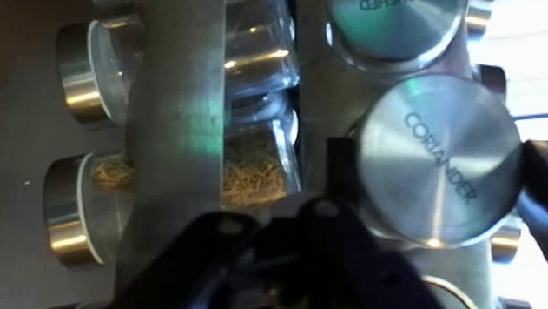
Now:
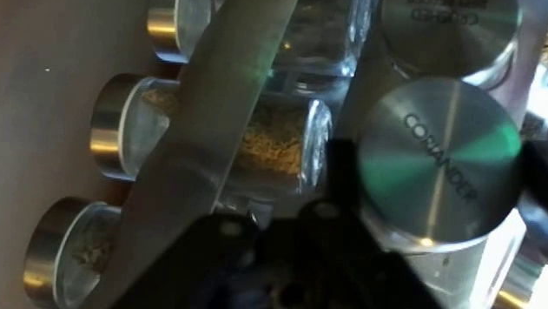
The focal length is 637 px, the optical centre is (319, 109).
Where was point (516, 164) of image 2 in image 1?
moved
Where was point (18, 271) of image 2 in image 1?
out of view
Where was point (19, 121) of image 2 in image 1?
[15, 240]
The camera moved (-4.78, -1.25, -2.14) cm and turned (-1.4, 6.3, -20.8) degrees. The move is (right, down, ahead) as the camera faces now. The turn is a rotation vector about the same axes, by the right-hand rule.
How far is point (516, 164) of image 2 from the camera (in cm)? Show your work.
Match in image 1: it moved, so can't triangulate
Estimated depth ≈ 15.3 cm
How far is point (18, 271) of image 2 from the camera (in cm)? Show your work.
Match in image 1: out of view, so can't triangulate
Estimated depth ≈ 36.6 cm
